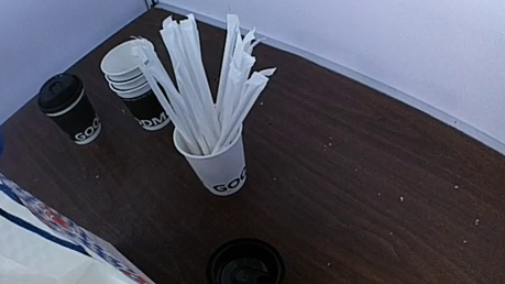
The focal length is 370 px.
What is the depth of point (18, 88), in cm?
85.7
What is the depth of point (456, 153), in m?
0.46
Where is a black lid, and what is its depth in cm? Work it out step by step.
Position in the image: (244, 269)
Edges: (207, 275), (284, 275)
Apparent span = 284 - 207 = 77 px
True span ≈ 8.7 cm
Depth = focal length · true span / apparent span = 370 · 8.7 / 77 = 41.8 cm
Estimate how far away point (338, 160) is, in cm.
51.3
